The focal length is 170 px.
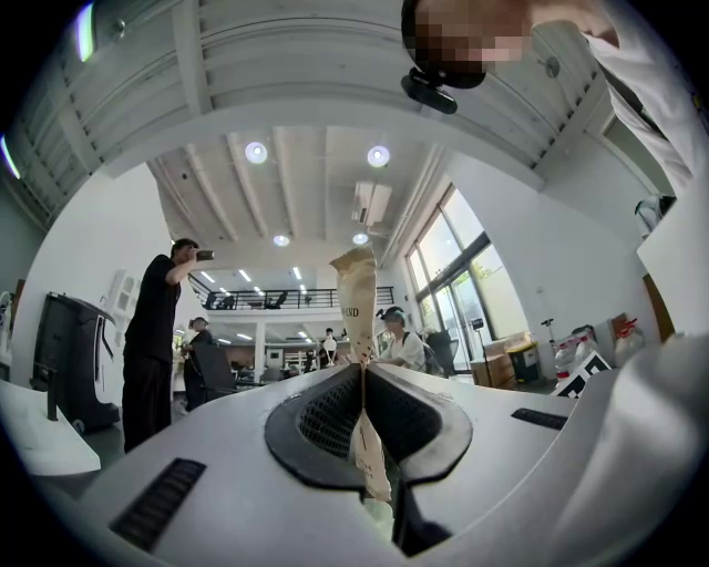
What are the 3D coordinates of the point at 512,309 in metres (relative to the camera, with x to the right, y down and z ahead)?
(2.797, 0.475, 2.378)

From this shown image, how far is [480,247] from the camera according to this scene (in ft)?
9.831

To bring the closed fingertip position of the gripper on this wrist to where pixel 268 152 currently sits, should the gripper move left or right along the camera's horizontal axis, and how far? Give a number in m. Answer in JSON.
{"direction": "left", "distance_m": 2.459}

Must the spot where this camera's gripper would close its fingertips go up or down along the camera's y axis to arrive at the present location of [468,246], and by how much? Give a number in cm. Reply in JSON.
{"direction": "up", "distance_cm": 87.9}

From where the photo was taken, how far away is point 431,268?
16.042 feet

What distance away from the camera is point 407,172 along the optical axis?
4317 mm

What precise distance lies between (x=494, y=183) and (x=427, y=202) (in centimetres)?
215.8

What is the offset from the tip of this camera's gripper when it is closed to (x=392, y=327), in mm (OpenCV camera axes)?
(323, 364, 1432)

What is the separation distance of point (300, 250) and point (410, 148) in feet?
16.779

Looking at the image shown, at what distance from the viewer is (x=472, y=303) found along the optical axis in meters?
3.383

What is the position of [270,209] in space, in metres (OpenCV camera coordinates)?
(-3.070, -2.603, 5.247)

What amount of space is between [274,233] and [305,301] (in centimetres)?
303.9

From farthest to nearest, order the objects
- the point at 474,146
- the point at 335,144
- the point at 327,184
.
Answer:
the point at 327,184, the point at 335,144, the point at 474,146

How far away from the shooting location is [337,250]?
6.648m

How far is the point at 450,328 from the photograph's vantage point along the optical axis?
4.086 m

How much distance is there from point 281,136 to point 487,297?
6198 millimetres

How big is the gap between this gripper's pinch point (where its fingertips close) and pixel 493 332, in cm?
388.8

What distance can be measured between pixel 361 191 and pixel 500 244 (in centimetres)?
366.4

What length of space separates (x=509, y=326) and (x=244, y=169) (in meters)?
7.466

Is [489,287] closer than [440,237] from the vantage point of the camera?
Yes

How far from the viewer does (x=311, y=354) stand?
3316mm

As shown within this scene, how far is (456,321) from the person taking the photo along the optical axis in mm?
3852

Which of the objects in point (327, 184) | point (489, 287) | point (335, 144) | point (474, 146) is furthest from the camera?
point (327, 184)

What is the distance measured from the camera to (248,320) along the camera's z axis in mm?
5235

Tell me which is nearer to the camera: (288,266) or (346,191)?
(346,191)

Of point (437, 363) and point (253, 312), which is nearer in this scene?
point (437, 363)

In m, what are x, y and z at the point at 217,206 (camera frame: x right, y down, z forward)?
(-4.642, -2.553, 4.298)
